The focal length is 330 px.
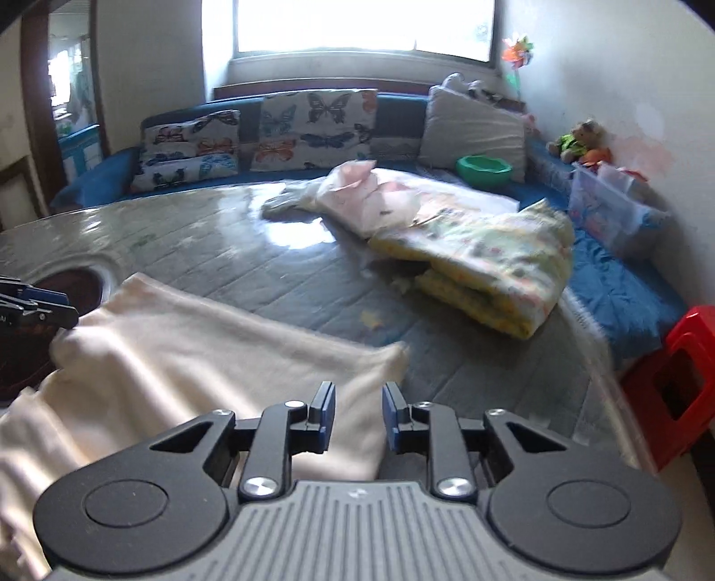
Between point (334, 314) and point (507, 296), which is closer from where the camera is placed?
point (507, 296)

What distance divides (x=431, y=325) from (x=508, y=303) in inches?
2.65

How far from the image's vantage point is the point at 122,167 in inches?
53.30

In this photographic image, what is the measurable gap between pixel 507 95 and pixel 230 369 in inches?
103.06

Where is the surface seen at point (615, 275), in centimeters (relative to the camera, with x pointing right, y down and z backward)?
(89.9, -11.9, -90.2)

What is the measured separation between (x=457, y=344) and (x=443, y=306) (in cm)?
4.6

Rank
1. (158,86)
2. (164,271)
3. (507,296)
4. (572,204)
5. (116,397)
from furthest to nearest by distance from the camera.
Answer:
1. (158,86)
2. (572,204)
3. (164,271)
4. (507,296)
5. (116,397)

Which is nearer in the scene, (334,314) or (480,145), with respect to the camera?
(334,314)

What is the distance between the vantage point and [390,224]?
35.2cm

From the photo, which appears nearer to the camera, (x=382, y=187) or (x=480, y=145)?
(x=382, y=187)

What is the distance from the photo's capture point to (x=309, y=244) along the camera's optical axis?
0.366 metres

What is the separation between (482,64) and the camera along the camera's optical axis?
79.92 inches

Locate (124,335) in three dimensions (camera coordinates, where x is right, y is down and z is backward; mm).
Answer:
(-210, 24, -244)

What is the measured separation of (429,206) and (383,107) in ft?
4.963

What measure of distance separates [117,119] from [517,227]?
2.393 metres

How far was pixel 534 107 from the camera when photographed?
168.5cm

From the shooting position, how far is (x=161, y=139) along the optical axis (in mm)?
1449

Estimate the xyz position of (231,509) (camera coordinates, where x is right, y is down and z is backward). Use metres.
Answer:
(-0.023, 0.037, -0.050)

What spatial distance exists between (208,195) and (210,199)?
0.019m

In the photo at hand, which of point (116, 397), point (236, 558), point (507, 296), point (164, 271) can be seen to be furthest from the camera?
point (164, 271)

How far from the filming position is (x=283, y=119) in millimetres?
1511

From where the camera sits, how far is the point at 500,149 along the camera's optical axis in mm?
1542

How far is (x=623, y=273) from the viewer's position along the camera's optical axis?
2.971 ft
